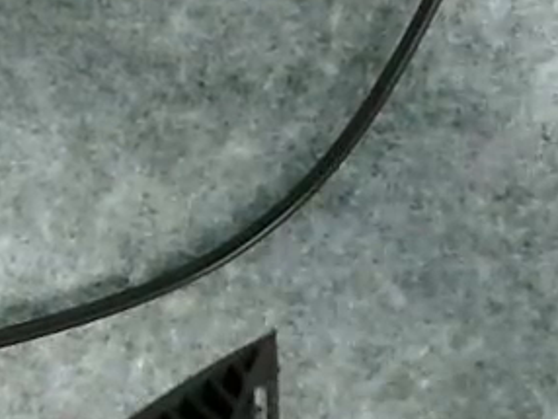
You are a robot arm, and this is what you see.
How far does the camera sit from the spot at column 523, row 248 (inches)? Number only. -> 6.7
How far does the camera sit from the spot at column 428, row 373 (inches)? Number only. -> 6.8
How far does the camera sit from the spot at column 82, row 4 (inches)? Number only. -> 6.9
